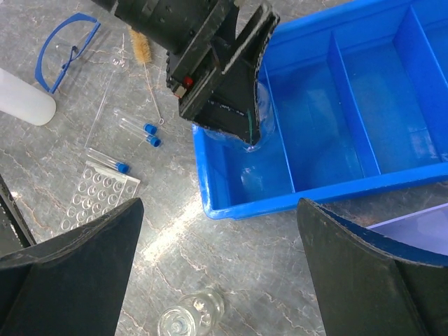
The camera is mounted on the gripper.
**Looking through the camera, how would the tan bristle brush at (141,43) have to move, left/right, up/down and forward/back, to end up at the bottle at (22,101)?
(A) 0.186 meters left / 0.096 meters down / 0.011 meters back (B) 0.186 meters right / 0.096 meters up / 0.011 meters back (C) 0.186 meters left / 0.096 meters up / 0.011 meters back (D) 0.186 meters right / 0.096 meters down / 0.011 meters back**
A

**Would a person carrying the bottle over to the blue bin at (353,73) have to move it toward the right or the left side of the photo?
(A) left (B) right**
B

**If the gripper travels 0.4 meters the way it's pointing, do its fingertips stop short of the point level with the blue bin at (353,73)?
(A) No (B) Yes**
A

